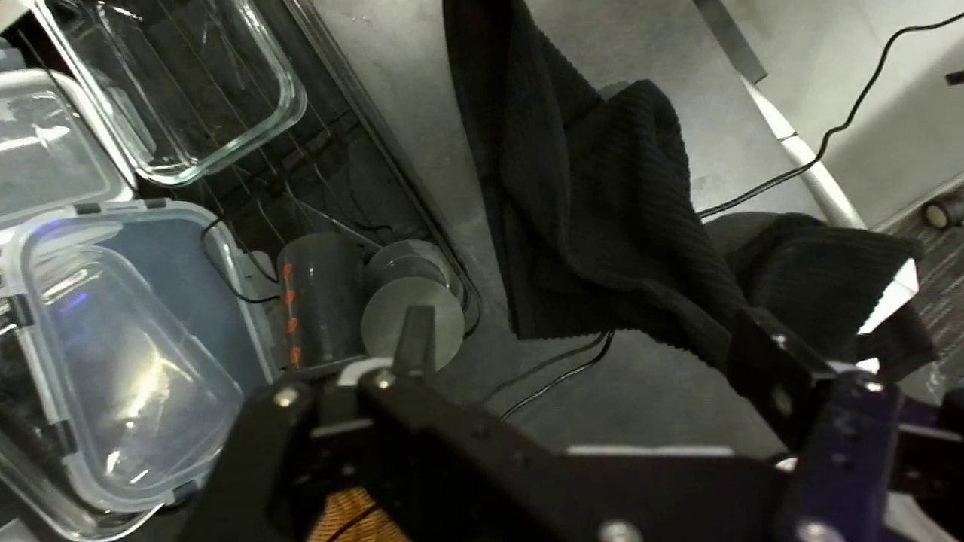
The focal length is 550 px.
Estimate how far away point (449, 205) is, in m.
0.491
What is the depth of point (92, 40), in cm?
41.7
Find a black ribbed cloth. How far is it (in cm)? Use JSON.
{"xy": [614, 264], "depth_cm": 41.3}
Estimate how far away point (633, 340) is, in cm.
50.5
